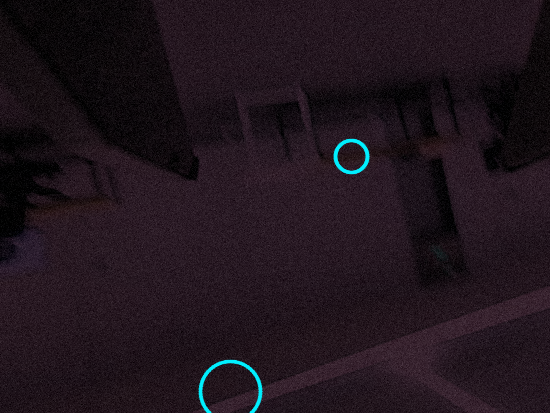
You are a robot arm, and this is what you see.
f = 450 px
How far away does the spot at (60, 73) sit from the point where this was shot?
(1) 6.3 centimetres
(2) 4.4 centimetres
(1) 6.3 centimetres
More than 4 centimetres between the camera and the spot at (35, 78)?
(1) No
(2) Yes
(2) Yes
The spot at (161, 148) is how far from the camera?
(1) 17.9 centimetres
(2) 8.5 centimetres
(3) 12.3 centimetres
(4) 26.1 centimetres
(2) 8.5 centimetres
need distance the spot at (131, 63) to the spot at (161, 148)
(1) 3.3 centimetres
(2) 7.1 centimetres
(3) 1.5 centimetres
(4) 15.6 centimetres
(3) 1.5 centimetres
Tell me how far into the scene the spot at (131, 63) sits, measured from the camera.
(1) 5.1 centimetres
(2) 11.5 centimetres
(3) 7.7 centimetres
(3) 7.7 centimetres
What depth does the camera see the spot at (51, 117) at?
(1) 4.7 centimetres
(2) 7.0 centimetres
(2) 7.0 centimetres
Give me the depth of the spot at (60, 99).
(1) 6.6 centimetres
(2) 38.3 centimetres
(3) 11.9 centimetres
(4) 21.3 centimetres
(1) 6.6 centimetres
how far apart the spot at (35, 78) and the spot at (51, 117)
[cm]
0.7 centimetres
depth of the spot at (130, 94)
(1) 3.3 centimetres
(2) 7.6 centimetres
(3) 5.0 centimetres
(2) 7.6 centimetres
